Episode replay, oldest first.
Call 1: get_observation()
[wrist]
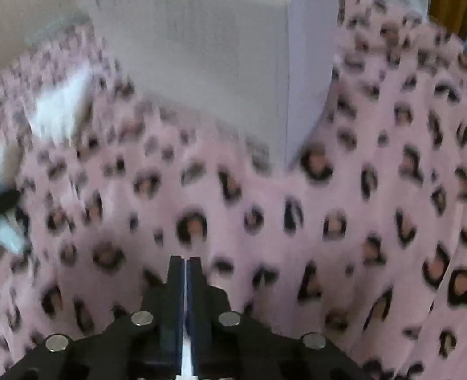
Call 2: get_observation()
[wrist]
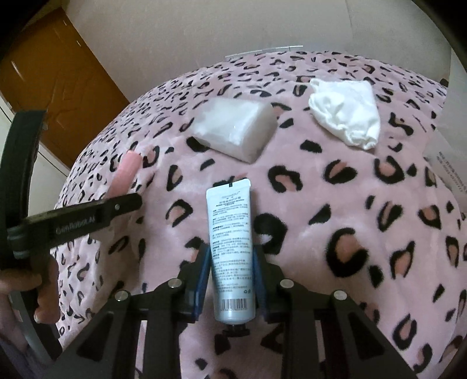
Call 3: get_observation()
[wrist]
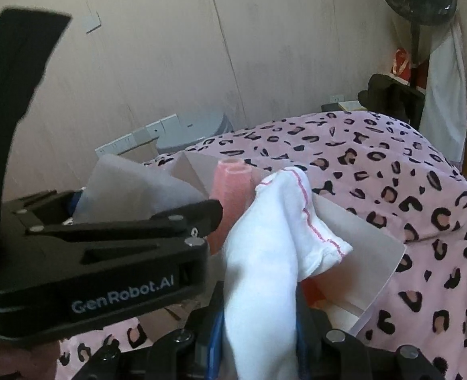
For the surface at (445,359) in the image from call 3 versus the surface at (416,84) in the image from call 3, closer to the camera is the surface at (445,359) in the image from call 3.
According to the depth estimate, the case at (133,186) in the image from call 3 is 131 millimetres from the camera.
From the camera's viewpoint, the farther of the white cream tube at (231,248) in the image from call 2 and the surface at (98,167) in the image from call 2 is the surface at (98,167) in the image from call 2.
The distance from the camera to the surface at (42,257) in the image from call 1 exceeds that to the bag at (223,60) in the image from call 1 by 84 millimetres.
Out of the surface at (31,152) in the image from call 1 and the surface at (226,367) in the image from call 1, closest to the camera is the surface at (226,367) in the image from call 1.
